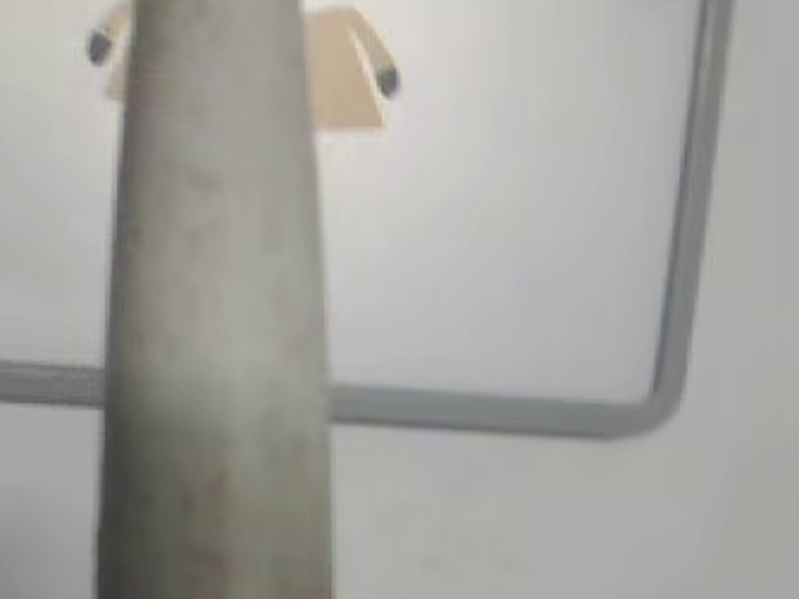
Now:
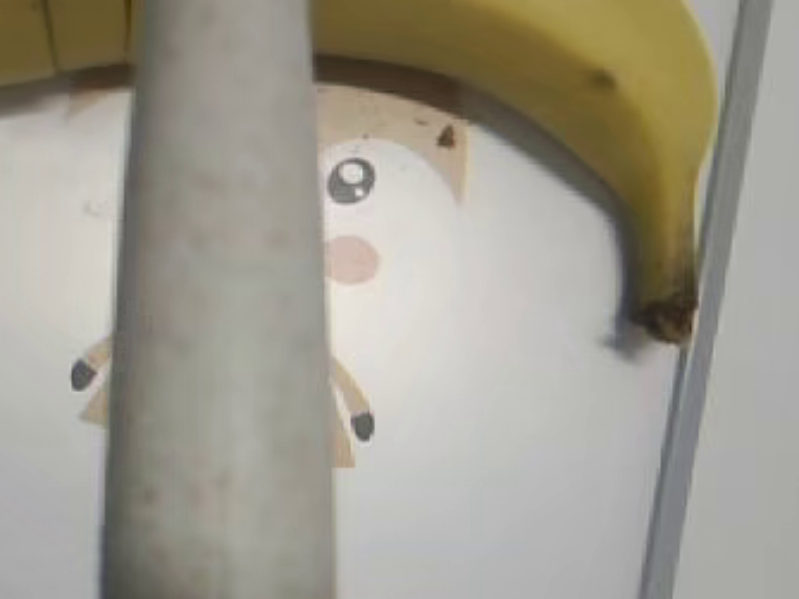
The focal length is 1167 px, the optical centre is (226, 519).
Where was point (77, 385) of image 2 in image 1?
[94, 60]
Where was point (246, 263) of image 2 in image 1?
moved
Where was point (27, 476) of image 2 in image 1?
[59, 165]
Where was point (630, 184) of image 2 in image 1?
out of view
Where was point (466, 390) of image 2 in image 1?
[490, 42]
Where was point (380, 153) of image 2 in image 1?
out of view
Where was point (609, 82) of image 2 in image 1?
out of view
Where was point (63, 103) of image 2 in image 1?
out of view
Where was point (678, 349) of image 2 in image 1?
out of view
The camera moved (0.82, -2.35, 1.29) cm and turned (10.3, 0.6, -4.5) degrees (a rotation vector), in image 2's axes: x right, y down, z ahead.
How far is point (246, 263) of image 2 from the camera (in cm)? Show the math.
In image 1: it moved, so can't triangulate
Depth by eye ≈ 8.8 cm
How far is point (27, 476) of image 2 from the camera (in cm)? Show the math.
In image 1: (59, 165)
Lens distortion: small
Without the rotation = (59, 165) rotated by (-10.3, -0.6, 4.5) degrees = (72, 372)
Shift in y = 372 - 476 = -104 px
Pixels from centre = 372 - 519 = -147 px
Depth = (focal length × move down - pixels from centre × move ahead) / shift = (1167 × (-2.35) - (-147) × 1.29) / (-104) = (-2742.45 - (-189.63)) / (-104) = -2552.82 / (-104) = 24.5 cm
